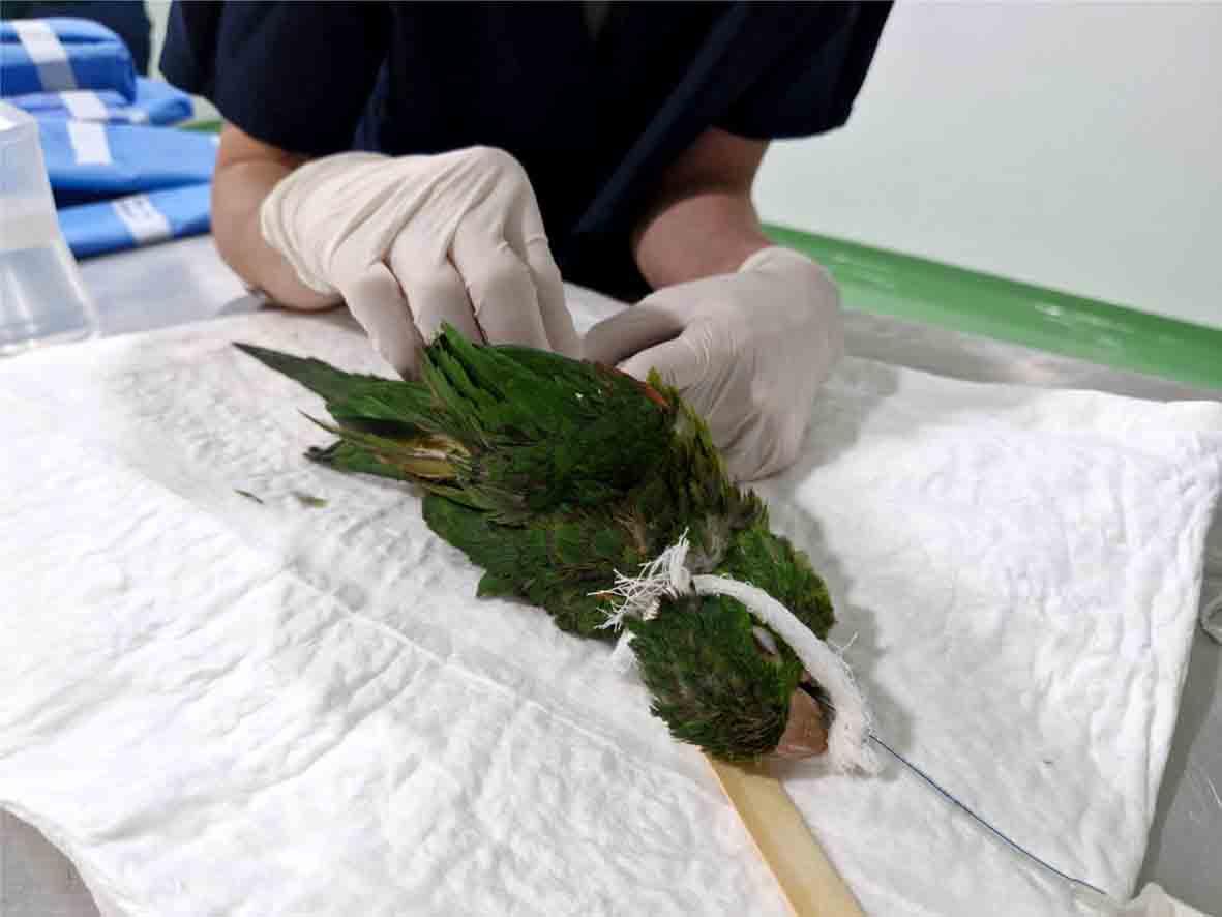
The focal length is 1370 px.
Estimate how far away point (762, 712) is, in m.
0.388
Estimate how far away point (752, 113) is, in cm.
69.8
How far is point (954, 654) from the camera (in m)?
0.452
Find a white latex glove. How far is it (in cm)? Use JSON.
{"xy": [423, 247], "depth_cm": 51.5}
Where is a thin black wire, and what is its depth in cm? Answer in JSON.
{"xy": [983, 821], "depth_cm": 39.8}
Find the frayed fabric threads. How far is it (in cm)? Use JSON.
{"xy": [769, 615], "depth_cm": 39.6}
